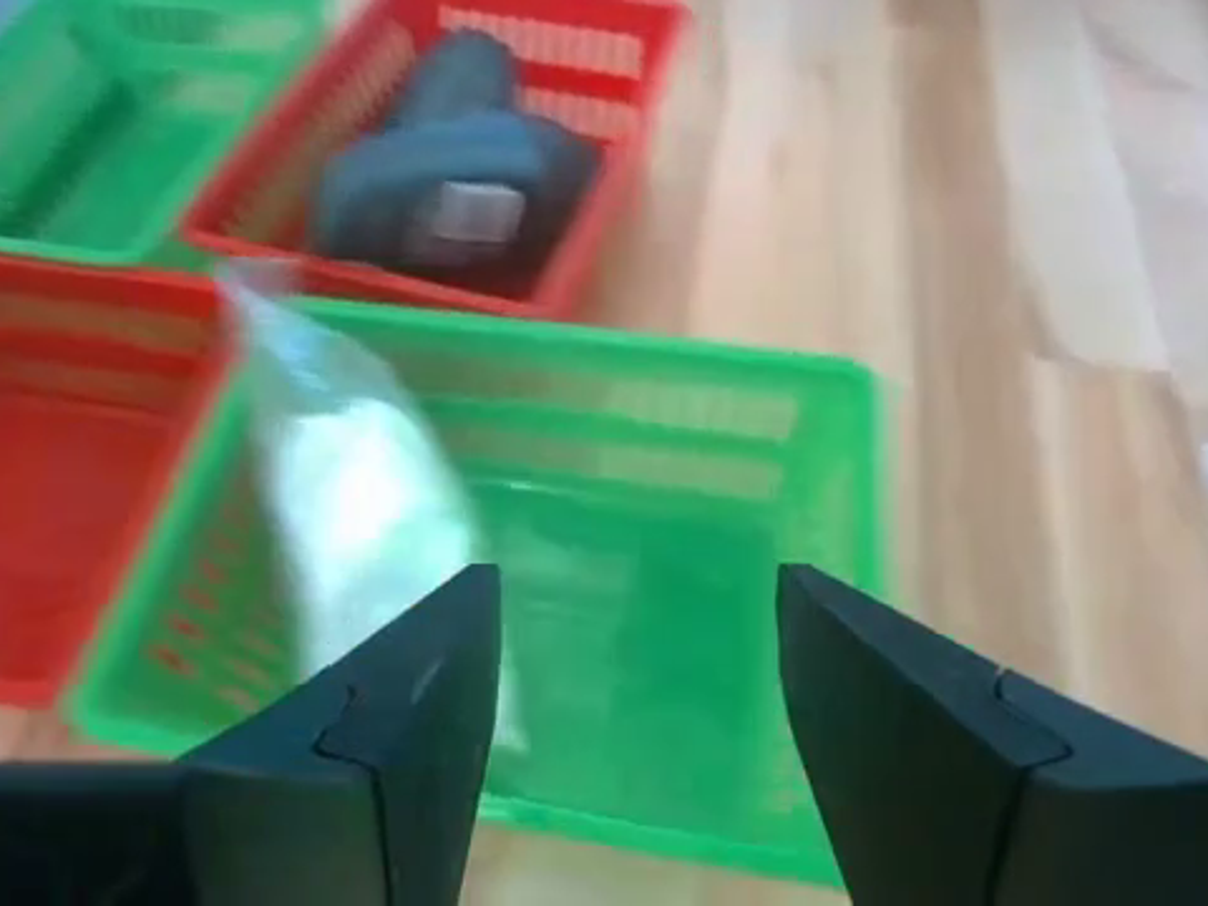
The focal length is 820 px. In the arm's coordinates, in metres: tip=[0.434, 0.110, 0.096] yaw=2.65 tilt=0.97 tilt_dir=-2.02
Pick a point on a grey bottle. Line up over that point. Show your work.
Grey bottle: at (451, 174)
Spot straight below the gripper: (651, 792)
Gap right in the picture ≈ -0.047 m
Gap up in the picture ≈ 0.146 m
Picture right, in the arm's axes = (cos(yaw), sin(yaw)) = (cos(2.65), sin(2.65)) = (-0.882, 0.472)
Picture up, in the arm's axes = (-sin(yaw), cos(yaw)) = (-0.472, -0.882)
Move = gap right × picture right + gap up × picture up = -0.047 × (-0.882, 0.472) + 0.146 × (-0.472, -0.882) = (-0.027, -0.151) m
New position = tip + move = (0.434, 0.110) + (-0.027, -0.151) = (0.407, -0.041) m
Length of the move = √((-0.027)² + (-0.151)²) = 0.153 m
Lined up before moving (within 0.02 m)? 0.153 ≥ 0.02, so no
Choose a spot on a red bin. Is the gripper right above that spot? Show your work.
Red bin: at (632, 51)
Spot straight below the gripper: (651, 792)
Gap right in the picture ≈ 0.006 m, ignoring height (the point only appears left of the landing spot because of the viewpoint)
Gap up in the picture ≈ 0.239 m
Picture right, in the arm's axes = (cos(yaw), sin(yaw)) = (cos(2.65), sin(2.65)) = (-0.882, 0.472)
Picture up, in the arm's axes = (-sin(yaw), cos(yaw)) = (-0.472, -0.882)
Move = gap right × picture right + gap up × picture up = 0.006 × (-0.882, 0.472) + 0.239 × (-0.472, -0.882) = (-0.118, -0.208) m
New position = tip + move = (0.434, 0.110) + (-0.118, -0.208) = (0.316, -0.098) m
Length of the move = √((-0.118)² + (-0.208)²) = 0.239 m
Lined up (within 0.02 m)? 0.239 ≥ 0.02, so no
